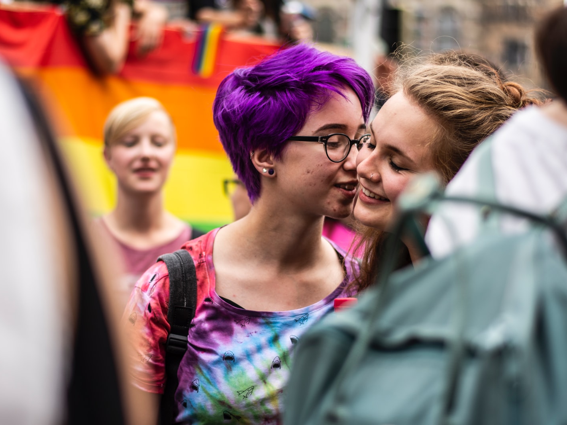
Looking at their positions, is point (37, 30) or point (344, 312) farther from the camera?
point (37, 30)

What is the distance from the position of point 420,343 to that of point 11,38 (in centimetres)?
359

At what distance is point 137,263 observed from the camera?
3.60m

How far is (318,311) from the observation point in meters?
2.22

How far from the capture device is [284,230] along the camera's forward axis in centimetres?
231

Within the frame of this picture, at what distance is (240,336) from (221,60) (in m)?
3.17

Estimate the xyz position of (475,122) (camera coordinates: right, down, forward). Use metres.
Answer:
(0.58, -0.27, 2.01)

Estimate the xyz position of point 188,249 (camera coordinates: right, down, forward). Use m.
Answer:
(-0.33, 0.13, 2.29)

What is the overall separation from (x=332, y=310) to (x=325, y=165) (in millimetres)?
486

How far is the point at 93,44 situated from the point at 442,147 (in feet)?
9.25

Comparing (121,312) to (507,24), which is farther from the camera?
(507,24)

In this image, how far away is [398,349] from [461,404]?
142 millimetres

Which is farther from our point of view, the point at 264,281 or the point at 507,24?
the point at 507,24

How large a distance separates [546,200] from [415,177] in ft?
2.98

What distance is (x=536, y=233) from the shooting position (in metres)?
1.02

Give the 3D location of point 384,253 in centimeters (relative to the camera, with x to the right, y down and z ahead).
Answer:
(34, 14, 226)

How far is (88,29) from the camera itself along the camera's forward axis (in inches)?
161

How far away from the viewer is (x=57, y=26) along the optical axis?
13.2 ft

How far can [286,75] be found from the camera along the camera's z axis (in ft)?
7.32

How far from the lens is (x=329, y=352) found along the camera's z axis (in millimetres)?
1076

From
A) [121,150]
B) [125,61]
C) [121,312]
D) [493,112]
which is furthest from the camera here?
[125,61]

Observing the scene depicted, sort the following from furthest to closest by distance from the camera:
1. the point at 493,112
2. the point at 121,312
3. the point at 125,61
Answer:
the point at 125,61 → the point at 493,112 → the point at 121,312

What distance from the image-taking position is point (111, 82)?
4.33 meters
